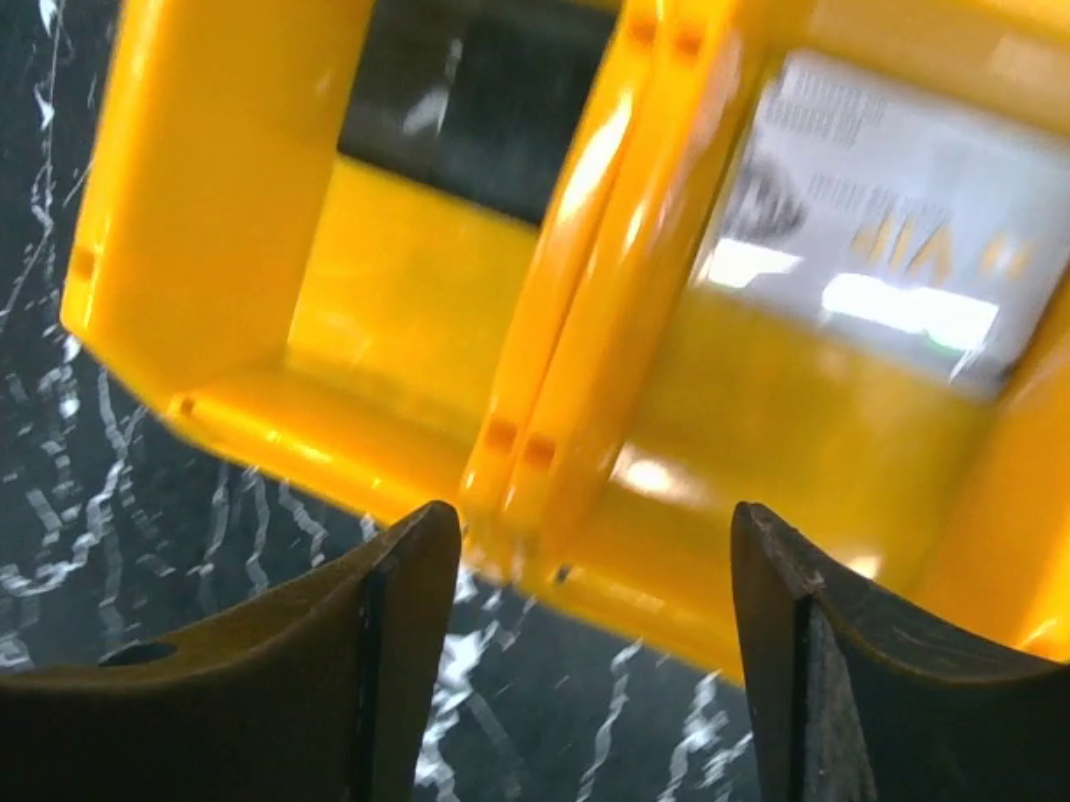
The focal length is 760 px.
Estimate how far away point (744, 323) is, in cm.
22.5
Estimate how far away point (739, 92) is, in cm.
19.0
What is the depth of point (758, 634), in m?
0.12
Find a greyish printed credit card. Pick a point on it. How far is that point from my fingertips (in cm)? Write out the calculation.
Where the fingertips would meet: pixel (589, 519), depth ≈ 14.9 cm
Greyish printed credit card: pixel (913, 211), depth ≈ 20.2 cm
Forward = object depth − fingertip depth = 20.2 − 14.9 = 5.3 cm
Right of the fingertips ≈ 8.3 cm
Down from the fingertips ≈ -7.5 cm
Total distance = √(forward² + right² + down²) = √(5.3² + 8.3² + (-7.5)²) = 12.4 cm
